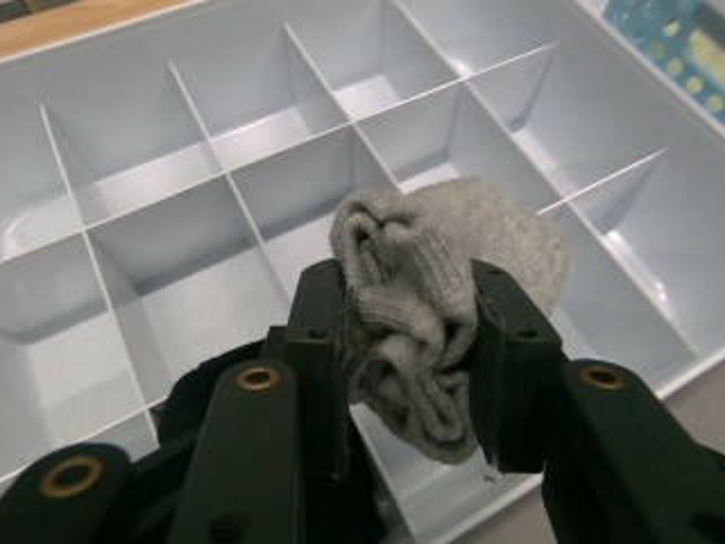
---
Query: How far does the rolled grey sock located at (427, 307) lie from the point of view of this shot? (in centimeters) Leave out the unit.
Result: 9.1
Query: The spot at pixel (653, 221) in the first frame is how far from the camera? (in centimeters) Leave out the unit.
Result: 24.7
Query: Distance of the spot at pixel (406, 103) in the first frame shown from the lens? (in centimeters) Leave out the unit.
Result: 23.4
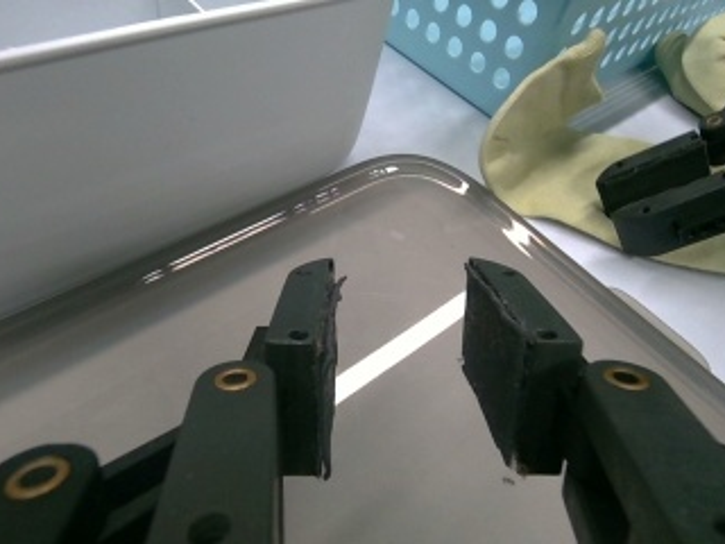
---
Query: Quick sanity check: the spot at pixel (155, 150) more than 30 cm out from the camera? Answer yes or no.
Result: No
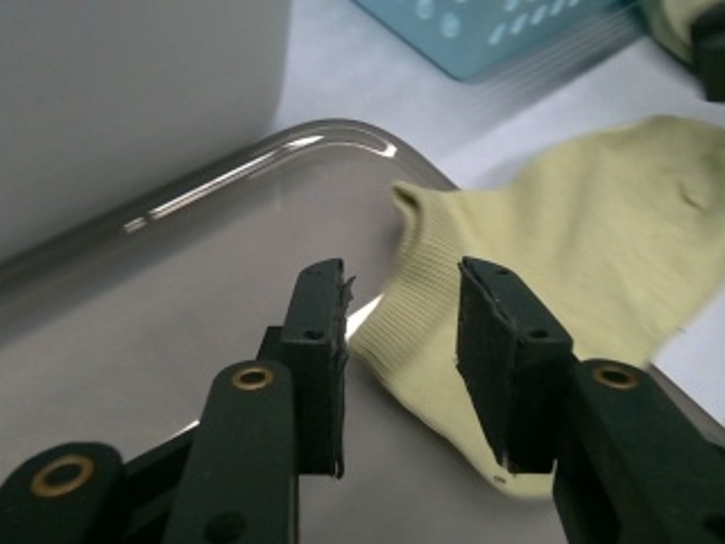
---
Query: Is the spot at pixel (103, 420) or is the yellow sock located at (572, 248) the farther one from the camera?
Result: yellow sock located at (572, 248)
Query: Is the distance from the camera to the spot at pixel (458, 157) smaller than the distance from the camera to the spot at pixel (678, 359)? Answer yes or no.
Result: No
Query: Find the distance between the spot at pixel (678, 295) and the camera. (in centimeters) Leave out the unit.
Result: 17.3
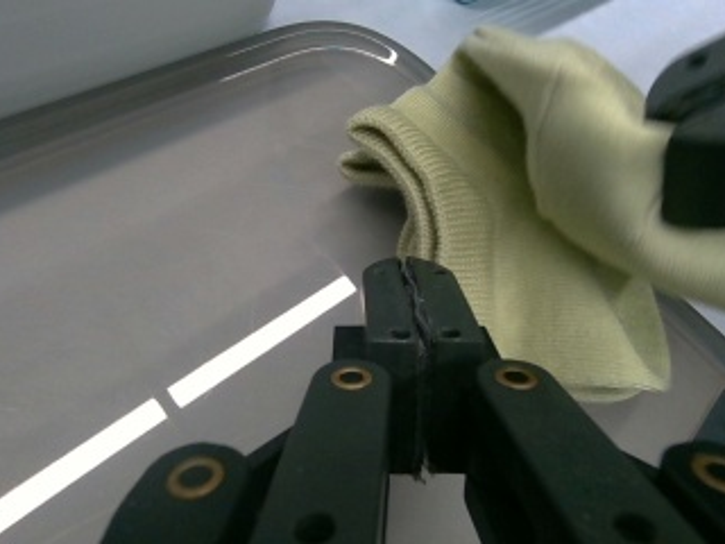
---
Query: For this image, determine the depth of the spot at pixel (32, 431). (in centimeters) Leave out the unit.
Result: 9.3
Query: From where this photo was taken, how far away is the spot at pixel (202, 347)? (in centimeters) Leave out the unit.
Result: 10.9
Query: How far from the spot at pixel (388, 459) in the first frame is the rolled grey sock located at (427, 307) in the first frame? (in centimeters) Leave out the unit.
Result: 14.0
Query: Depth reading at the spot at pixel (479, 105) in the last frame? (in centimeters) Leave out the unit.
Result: 10.7
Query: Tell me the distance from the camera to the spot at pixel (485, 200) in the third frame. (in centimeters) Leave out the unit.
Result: 17.3
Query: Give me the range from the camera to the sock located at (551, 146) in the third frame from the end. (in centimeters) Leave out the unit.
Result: 22.3
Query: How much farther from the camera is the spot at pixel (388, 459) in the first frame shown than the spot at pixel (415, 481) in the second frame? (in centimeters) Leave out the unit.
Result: 7.8
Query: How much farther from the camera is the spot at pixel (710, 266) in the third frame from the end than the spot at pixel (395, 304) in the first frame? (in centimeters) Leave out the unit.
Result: 11.2
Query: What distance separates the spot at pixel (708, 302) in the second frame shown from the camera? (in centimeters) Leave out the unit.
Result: 19.5
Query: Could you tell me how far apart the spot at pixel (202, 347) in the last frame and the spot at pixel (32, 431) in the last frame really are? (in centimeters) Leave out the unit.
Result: 3.5
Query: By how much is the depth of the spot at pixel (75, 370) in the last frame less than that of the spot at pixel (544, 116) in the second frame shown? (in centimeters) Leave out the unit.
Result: 10.5
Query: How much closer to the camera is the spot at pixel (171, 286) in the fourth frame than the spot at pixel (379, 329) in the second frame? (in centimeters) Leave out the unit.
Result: 4.5
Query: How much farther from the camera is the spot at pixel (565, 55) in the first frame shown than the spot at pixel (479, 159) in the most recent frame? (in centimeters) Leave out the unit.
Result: 14.2
